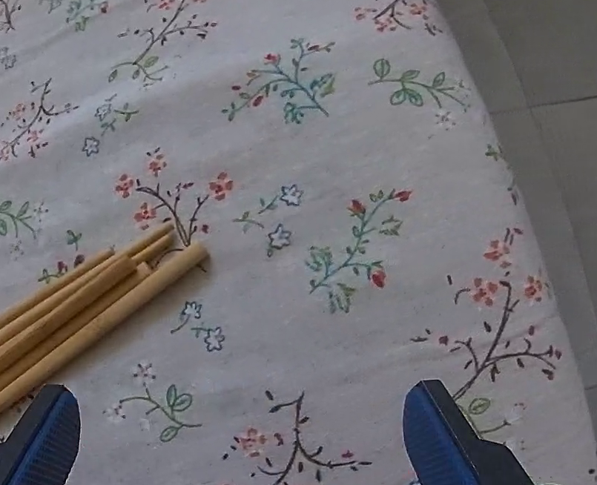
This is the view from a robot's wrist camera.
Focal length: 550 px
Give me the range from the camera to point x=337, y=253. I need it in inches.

around 8.3in

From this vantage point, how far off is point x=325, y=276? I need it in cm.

around 20.9cm

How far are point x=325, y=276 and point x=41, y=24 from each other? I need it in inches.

around 9.1in

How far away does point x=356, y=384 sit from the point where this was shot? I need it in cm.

around 19.5cm

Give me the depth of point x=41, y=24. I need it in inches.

around 11.3in

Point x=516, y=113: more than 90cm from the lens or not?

no

